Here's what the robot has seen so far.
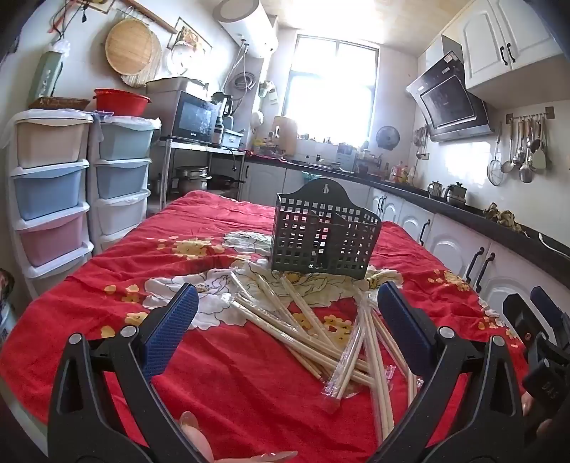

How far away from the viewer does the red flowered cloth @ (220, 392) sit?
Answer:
13.3 centimetres
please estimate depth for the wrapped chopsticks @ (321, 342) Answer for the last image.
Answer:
21.1 centimetres
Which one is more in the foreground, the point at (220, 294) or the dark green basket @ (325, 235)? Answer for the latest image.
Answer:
the point at (220, 294)
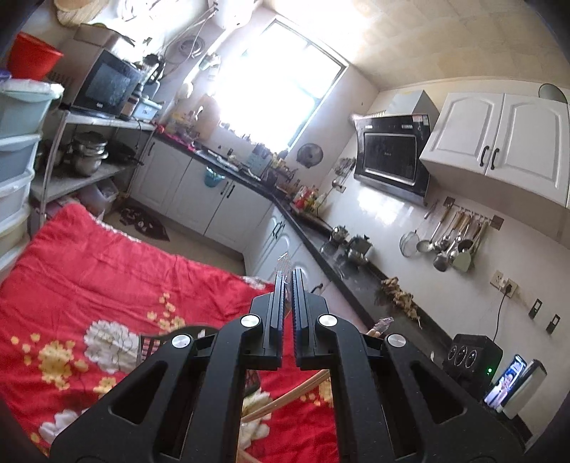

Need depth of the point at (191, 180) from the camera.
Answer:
172.2 centimetres
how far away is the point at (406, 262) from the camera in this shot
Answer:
119.4 centimetres
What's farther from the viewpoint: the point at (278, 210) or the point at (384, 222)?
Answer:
the point at (278, 210)
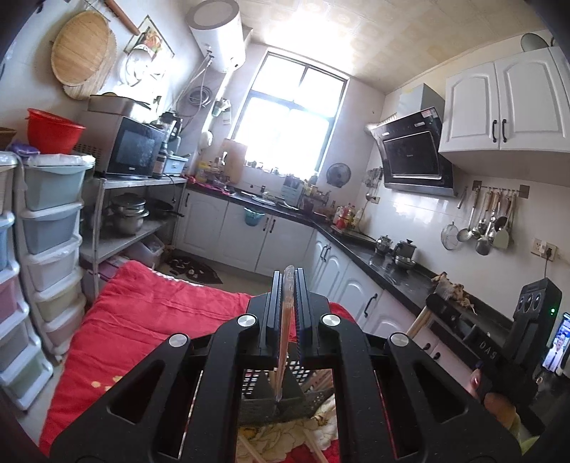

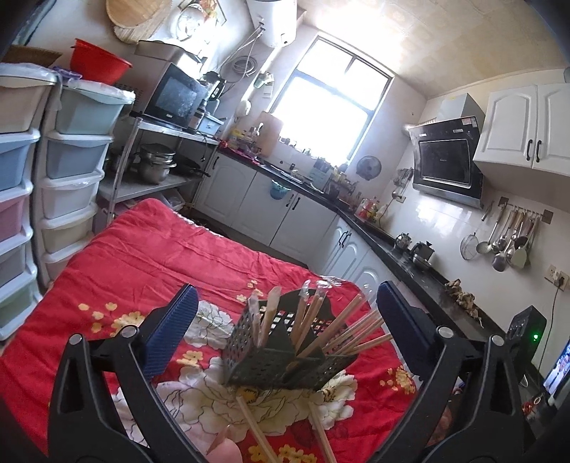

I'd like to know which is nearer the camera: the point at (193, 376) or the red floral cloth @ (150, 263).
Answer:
the point at (193, 376)
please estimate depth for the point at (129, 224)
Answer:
43.5 centimetres
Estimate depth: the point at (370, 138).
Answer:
231.9 centimetres
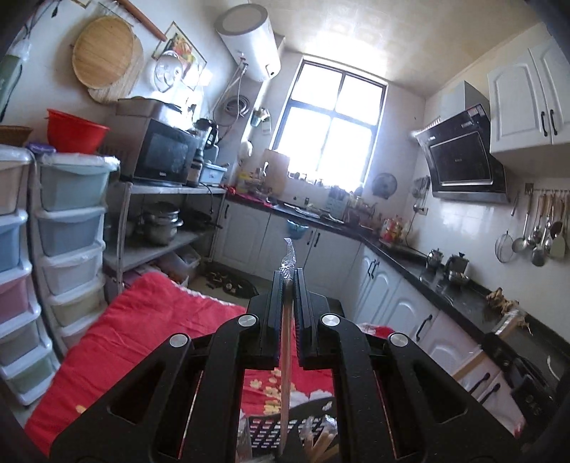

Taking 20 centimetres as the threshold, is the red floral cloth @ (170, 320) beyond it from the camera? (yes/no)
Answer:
yes
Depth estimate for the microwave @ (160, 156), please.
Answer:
83.3 centimetres
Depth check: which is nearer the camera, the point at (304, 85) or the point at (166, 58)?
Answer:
the point at (166, 58)
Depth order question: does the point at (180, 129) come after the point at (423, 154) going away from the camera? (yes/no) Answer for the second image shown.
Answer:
yes
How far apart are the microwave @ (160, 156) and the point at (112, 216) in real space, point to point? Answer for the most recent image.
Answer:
43.8 centimetres
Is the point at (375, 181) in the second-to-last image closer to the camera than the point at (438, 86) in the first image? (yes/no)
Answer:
no
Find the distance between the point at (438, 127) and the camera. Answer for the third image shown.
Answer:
100.5 centimetres
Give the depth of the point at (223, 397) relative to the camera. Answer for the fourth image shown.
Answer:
22.0 centimetres
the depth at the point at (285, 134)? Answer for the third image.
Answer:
245.8 centimetres
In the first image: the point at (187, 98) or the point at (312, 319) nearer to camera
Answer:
the point at (312, 319)
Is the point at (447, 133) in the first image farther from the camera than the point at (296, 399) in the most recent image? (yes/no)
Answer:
yes
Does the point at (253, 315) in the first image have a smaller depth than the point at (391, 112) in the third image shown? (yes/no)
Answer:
yes
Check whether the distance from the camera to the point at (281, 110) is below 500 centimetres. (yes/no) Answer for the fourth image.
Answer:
yes
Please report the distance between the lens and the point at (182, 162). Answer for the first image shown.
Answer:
163.5 centimetres
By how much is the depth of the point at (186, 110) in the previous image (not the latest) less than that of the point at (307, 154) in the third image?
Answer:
156.6 centimetres
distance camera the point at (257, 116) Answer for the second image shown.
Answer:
225.1 centimetres
